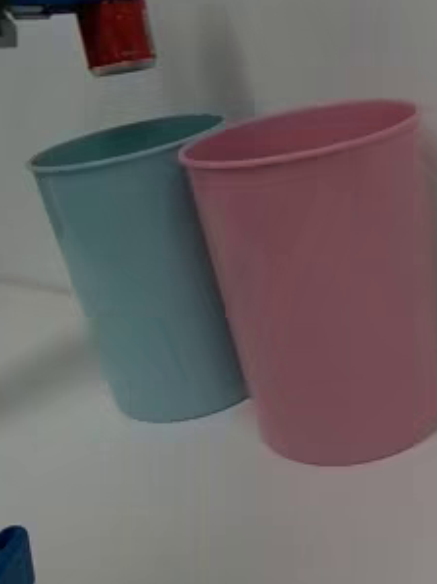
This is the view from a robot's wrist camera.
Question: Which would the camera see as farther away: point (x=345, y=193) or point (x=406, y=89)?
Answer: Point (x=406, y=89) lies farther out.

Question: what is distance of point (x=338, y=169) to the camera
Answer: About 43.7cm.

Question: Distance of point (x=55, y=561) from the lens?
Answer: I'd estimate 50.5cm.

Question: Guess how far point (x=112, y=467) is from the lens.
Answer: Estimated at 59.5cm.

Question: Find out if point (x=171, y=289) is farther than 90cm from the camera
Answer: No

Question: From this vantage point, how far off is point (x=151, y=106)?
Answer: Close to 74.6cm.

